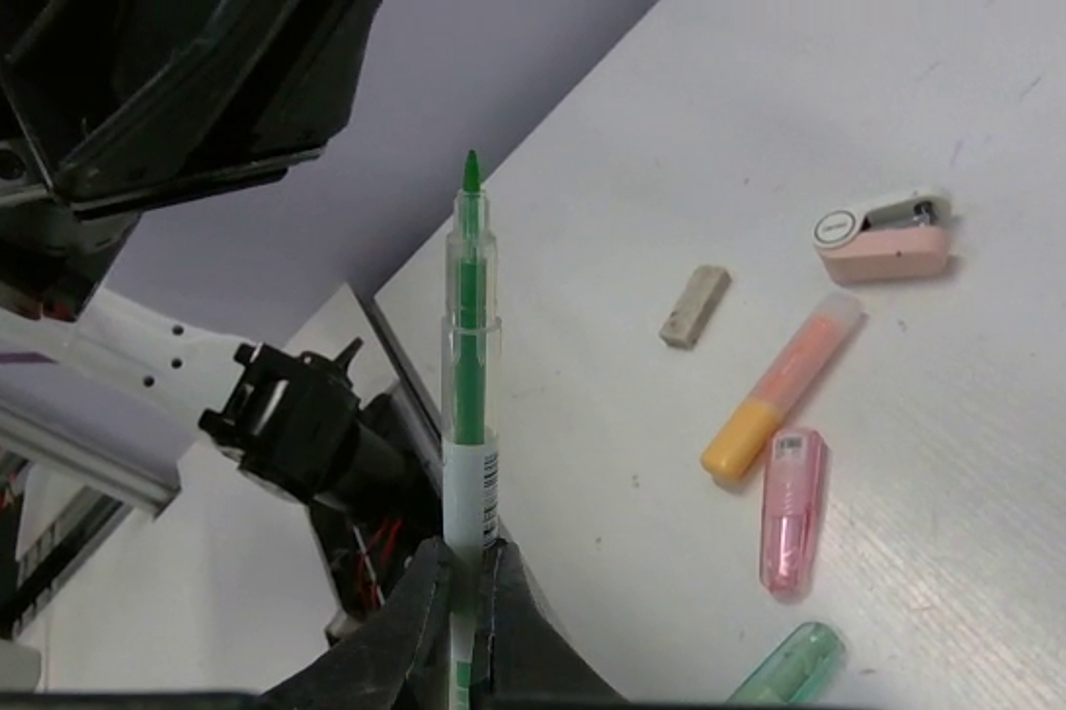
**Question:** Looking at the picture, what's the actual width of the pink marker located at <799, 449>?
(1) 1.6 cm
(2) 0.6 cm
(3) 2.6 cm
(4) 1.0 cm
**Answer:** 3

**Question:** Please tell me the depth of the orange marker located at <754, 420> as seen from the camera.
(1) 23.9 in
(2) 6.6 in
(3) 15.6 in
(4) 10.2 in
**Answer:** 3

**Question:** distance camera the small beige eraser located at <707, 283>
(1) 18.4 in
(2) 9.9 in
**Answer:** 1

